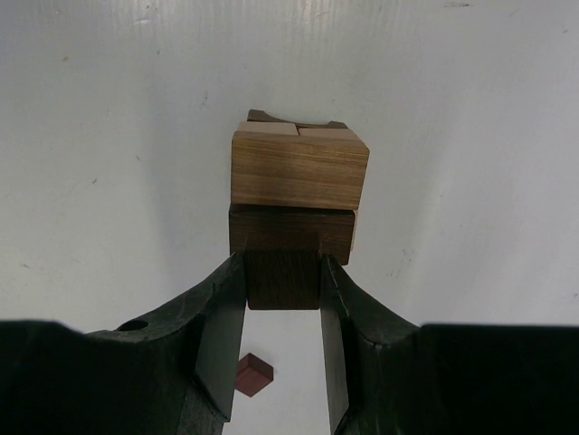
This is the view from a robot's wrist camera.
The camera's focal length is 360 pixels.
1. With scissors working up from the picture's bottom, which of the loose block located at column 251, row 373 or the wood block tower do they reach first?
The loose block.
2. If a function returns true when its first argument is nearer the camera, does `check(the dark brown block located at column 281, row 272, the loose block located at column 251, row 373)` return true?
Yes.
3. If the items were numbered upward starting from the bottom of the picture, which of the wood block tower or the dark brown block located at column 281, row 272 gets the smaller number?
The dark brown block.
